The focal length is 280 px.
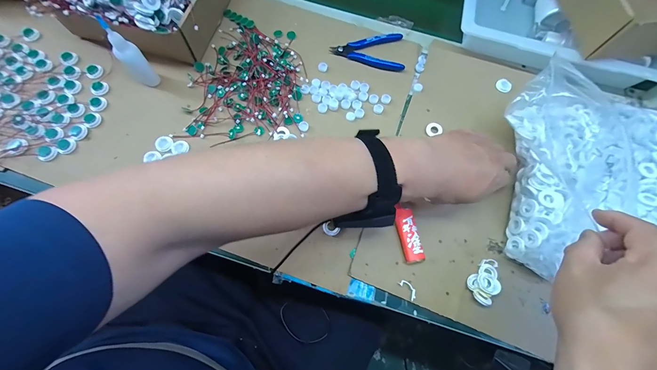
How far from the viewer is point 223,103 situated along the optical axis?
41.9 centimetres

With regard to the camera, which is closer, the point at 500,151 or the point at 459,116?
the point at 500,151

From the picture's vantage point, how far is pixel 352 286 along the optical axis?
0.350 m

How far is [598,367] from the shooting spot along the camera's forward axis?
207 millimetres

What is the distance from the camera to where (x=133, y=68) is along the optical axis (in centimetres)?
39.5

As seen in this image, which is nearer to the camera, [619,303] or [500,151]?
[619,303]

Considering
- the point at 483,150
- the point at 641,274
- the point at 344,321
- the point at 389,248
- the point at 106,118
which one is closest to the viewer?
the point at 641,274

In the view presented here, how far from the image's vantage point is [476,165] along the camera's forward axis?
1.017 feet

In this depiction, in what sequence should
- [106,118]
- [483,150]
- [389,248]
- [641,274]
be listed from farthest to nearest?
[106,118]
[389,248]
[483,150]
[641,274]

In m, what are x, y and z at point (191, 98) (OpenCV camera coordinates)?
(-0.206, -0.131, 0.425)

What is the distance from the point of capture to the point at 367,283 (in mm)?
351

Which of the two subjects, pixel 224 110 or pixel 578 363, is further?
pixel 224 110

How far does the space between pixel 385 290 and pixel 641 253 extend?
228 mm

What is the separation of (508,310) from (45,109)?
2.205 ft

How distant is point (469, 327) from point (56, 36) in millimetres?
730

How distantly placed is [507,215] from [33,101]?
680mm

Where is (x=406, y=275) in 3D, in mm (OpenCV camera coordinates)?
(98, 114, 354)

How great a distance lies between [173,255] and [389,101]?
359 millimetres

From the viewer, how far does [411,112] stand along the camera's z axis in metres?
0.432

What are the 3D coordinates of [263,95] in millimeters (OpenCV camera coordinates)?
(-96, -133, 417)

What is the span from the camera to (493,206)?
38.5 centimetres

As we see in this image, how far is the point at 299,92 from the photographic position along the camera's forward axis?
428 mm

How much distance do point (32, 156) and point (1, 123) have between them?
7.1cm
